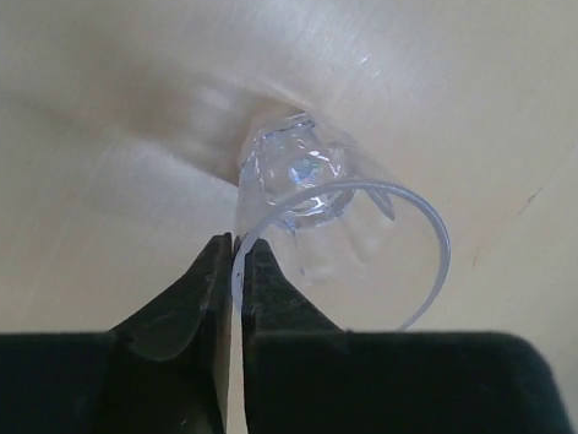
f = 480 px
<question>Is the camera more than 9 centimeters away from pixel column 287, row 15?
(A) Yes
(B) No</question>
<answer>(A) Yes</answer>
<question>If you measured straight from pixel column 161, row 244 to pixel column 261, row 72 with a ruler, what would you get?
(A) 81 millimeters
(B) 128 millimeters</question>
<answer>(A) 81 millimeters</answer>
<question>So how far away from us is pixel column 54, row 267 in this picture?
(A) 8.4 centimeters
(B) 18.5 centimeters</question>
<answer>(B) 18.5 centimeters</answer>
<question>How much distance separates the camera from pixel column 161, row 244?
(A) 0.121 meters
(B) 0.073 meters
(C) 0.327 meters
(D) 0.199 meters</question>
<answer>(D) 0.199 meters</answer>
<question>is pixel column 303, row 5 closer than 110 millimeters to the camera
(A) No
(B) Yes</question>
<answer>(A) No</answer>
